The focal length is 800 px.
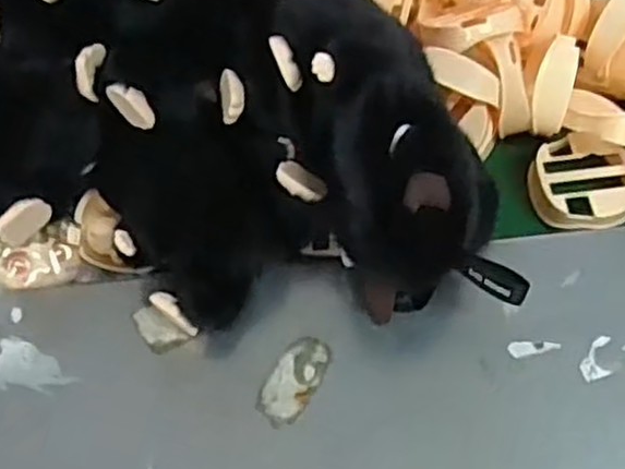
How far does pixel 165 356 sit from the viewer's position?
37.3cm

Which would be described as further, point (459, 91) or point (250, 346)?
point (459, 91)

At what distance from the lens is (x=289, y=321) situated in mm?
376

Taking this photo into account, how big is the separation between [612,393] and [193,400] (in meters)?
0.19

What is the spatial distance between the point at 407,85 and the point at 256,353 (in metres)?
0.14

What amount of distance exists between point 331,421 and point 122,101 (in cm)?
17.4

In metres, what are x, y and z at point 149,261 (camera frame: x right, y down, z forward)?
(-0.073, 0.012, 0.370)

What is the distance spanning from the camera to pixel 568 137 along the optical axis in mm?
422

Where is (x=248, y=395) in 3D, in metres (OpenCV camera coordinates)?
(-0.028, 0.072, 0.361)

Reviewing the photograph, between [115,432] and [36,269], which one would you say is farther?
[36,269]

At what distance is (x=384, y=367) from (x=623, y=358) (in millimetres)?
109

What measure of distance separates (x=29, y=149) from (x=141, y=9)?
0.278ft

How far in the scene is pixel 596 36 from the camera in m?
0.43

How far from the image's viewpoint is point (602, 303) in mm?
368

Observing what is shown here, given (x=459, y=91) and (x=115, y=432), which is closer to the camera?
(x=115, y=432)

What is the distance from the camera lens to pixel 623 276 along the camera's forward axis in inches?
14.72

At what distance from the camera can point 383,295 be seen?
14.24 inches

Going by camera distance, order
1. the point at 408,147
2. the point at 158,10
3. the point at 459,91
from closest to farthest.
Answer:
the point at 408,147, the point at 158,10, the point at 459,91

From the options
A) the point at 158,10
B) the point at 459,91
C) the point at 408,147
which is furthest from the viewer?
the point at 459,91

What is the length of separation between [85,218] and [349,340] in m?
0.15

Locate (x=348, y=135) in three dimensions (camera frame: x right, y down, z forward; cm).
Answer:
(1.5, -4.1, 33.4)

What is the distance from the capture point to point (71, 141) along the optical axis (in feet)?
1.29

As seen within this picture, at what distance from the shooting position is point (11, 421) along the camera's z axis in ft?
1.19
